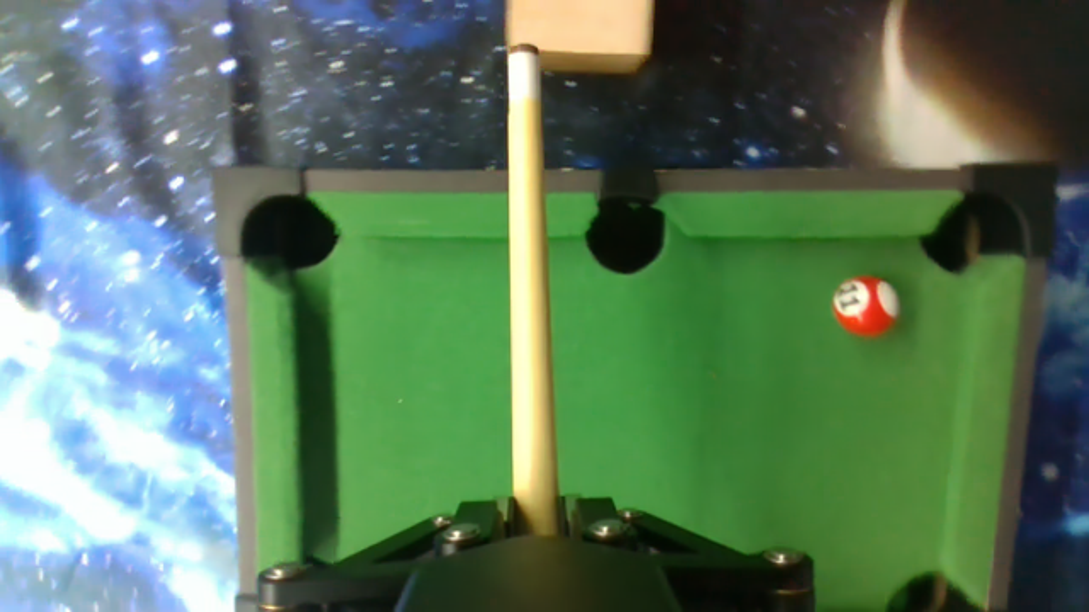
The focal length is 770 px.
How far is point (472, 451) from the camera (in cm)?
35.5
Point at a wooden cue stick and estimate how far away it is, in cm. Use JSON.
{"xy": [535, 470], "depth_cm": 16.7}
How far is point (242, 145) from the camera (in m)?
0.387
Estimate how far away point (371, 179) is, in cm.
31.9
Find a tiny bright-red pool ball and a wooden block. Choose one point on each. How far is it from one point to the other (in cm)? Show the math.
Tiny bright-red pool ball: at (863, 300), depth ≈ 31.8 cm
Wooden block: at (587, 34), depth ≈ 31.9 cm
Gap in the image plane ≈ 15.8 cm
Depth gap = 31.9 − 31.8 = 0.1 cm
Distance = √(gap in the image plane² + depth gap²) = √(15.8² + 0.1²) = 15.8 cm
